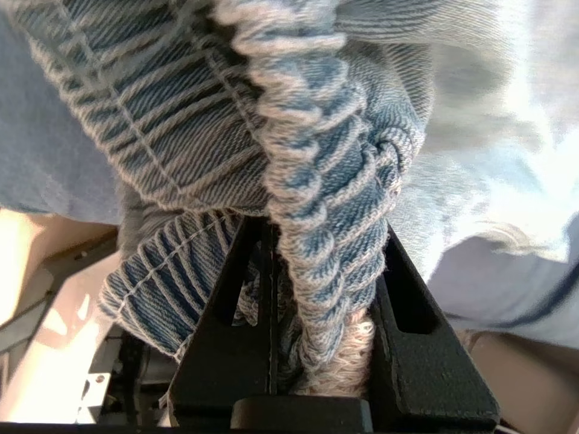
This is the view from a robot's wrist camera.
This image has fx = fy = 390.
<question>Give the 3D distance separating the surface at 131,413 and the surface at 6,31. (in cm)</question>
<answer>About 66.1 centimeters, straight-line.</answer>
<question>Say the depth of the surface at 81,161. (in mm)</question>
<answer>Roughly 194 millimeters.</answer>
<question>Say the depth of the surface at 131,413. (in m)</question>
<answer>Estimated at 0.643 meters.</answer>
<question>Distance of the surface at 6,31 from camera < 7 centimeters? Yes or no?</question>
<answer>No</answer>
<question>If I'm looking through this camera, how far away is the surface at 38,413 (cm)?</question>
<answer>That's 53.8 centimeters.</answer>
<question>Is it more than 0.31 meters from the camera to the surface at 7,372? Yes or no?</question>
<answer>Yes</answer>
